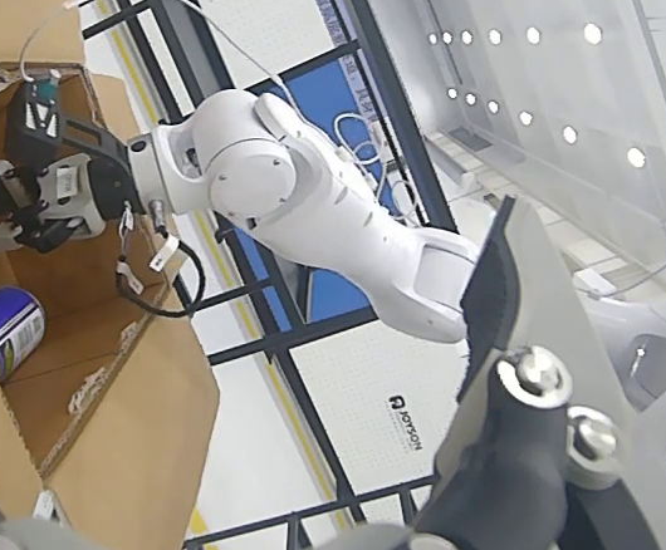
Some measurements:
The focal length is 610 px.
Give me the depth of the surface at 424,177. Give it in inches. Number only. 45.8
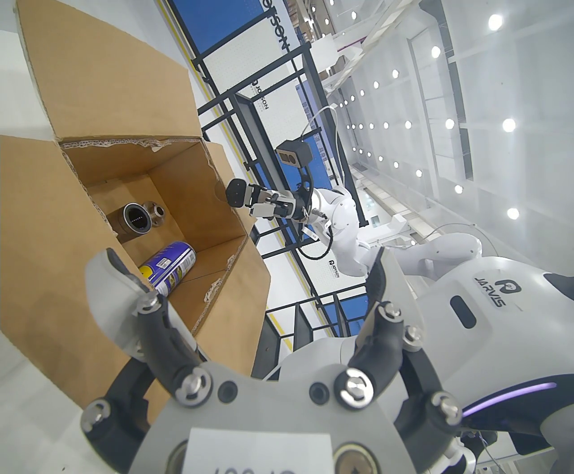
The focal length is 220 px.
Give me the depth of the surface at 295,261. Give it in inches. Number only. 145.1
